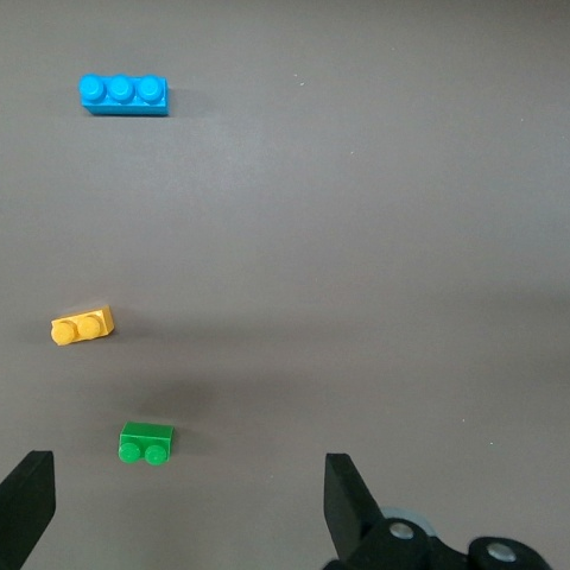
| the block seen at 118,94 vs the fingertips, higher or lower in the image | higher |
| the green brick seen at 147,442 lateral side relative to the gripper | left |
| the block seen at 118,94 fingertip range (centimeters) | 45 |
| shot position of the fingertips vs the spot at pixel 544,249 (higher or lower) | lower |
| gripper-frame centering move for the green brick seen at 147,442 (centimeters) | left 8 and down 16 |
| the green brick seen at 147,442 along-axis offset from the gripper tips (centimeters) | 39 |
